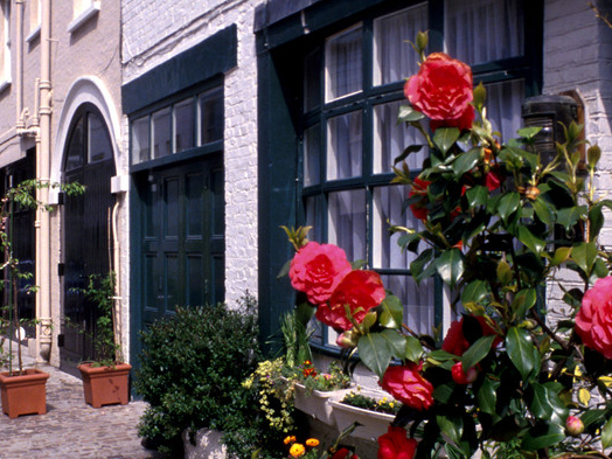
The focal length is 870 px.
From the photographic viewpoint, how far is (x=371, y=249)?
5449mm

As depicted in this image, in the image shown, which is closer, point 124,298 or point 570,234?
point 570,234

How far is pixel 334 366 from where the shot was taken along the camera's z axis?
553 centimetres

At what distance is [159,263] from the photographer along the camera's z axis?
8687 mm

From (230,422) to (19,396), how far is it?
3.24m

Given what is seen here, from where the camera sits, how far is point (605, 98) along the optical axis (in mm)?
4021

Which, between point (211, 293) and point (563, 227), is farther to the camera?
point (211, 293)

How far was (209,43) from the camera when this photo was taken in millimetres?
7333

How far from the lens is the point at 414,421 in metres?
2.25

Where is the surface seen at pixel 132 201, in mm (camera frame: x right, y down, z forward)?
(-1861, -303, 9158)

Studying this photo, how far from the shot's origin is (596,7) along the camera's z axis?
158 inches

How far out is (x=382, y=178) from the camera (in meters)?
5.37

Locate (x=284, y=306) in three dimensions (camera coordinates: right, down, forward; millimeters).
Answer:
(-158, 549, 6173)

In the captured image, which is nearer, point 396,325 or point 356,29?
point 396,325

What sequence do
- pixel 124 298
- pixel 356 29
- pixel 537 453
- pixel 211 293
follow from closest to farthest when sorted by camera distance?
pixel 537 453 < pixel 356 29 < pixel 211 293 < pixel 124 298

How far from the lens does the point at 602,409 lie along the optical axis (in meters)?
2.29

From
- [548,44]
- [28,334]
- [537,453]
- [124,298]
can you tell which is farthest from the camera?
[28,334]

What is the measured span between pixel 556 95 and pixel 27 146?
10155mm

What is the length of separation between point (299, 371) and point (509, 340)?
142 inches

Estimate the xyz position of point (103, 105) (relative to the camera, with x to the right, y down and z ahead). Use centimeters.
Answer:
(-233, -143, 982)

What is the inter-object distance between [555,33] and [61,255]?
835 cm

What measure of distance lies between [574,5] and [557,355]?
2.45 m

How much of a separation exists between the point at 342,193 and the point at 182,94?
2.78 metres
